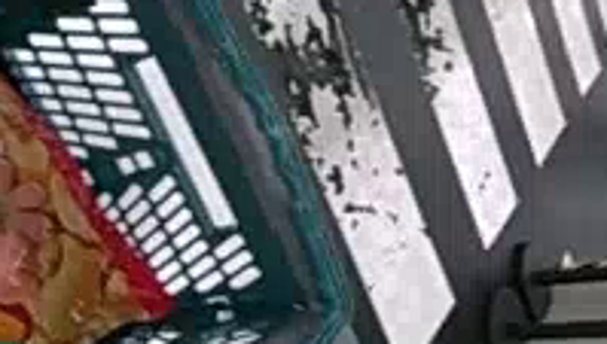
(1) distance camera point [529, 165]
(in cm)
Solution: 290.3 cm
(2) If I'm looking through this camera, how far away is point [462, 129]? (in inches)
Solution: 96.4 in
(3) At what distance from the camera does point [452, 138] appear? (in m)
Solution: 2.381 m
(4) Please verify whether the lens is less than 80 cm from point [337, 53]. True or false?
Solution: false
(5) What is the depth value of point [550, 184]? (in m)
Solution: 3.069 m
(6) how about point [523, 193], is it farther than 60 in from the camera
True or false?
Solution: true
